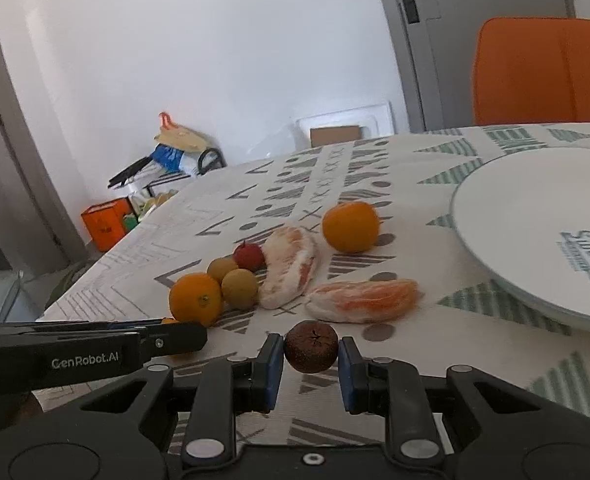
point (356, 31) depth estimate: 1.418 metres
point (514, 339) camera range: 0.158 metres
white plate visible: yes
